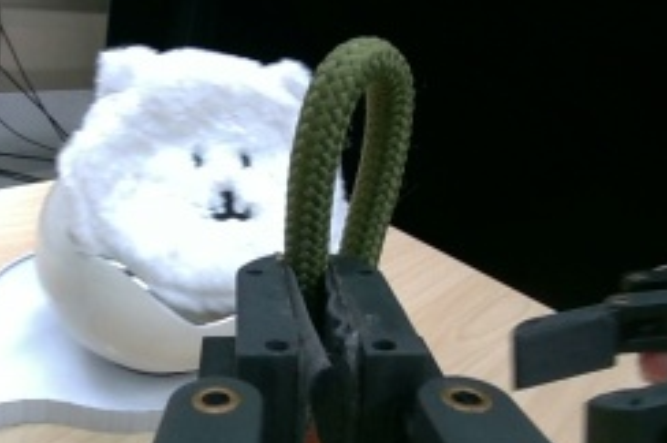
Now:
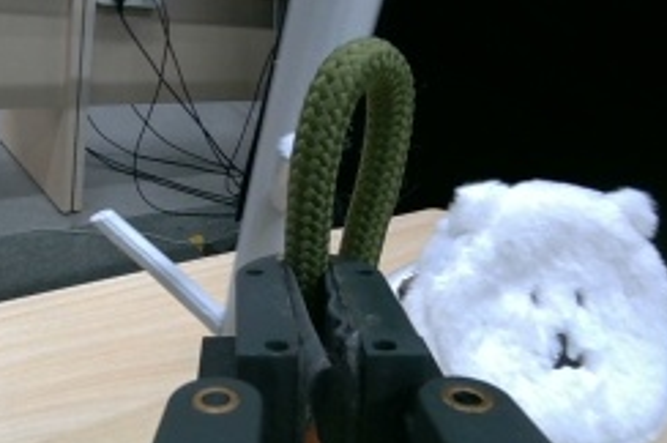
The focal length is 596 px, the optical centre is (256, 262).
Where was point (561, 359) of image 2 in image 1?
[227, 212]
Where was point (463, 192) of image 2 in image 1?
[105, 54]
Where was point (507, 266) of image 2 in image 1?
[158, 124]
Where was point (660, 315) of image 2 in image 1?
hidden
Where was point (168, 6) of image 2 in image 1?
out of view
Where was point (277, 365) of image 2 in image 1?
on the gripper
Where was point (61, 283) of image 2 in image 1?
out of view
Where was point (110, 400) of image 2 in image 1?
out of view
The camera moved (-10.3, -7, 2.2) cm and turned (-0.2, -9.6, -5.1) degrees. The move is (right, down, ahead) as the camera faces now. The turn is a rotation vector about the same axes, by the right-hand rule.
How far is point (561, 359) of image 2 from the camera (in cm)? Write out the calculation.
Match in image 1: (227, 212)
Lens distortion: small
With the camera's turn undone = (227, 212) rotated by (0.2, 9.6, 5.1) degrees = (332, 212)
Disparity in x = 332 - 561 = -229 px
Pixels from centre = 332 - 256 = 76 px
Depth = (focal length × move right - pixels from centre × move ahead) / disparity = (596 × (-10.3) - 76 × 2.2) / (-229) = (-6138.8 - 167.2) / (-229) = -6306 / (-229) = 27.5 cm
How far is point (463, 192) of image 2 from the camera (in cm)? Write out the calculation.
Match in image 1: (105, 54)
Lens distortion: small
With the camera's turn undone = (105, 54) rotated by (0.2, 9.6, 5.1) degrees = (226, 49)
Disparity in x = 226 - 463 = -237 px
Pixels from centre = 226 - 256 = -30 px
Depth = (focal length × move right - pixels from centre × move ahead) / disparity = (596 × (-10.3) - (-30) × 2.2) / (-237) = (-6138.8 - (-66)) / (-237) = -6072.8 / (-237) = 25.6 cm
